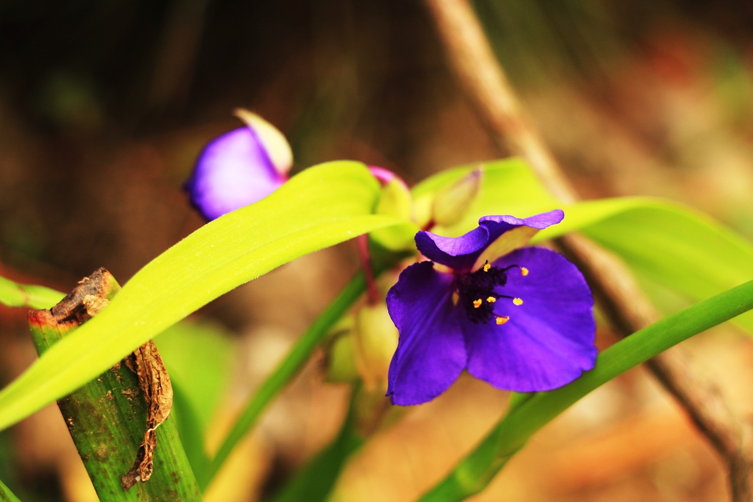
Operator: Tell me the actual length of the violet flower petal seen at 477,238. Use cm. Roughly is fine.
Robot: 2 cm
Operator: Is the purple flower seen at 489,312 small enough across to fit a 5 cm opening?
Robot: yes
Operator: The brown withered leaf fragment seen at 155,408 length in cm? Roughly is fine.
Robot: 2 cm
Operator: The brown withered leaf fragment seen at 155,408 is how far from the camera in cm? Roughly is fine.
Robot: 10 cm
